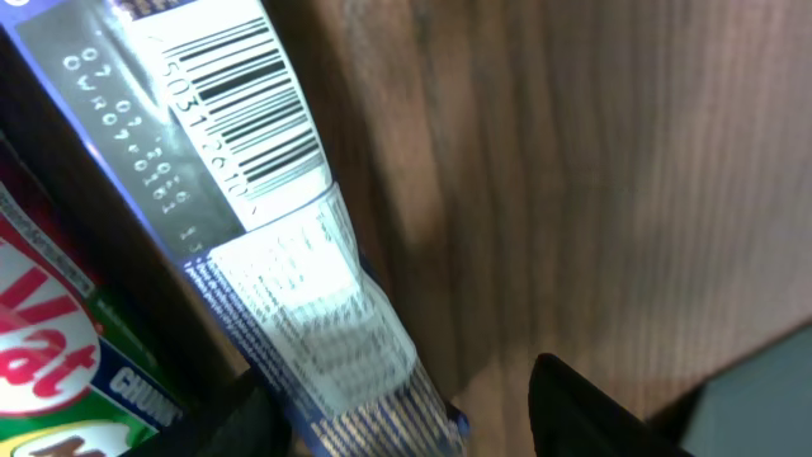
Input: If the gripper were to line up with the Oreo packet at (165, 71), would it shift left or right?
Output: left
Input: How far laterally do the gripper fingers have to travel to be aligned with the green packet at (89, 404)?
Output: left: 5 cm
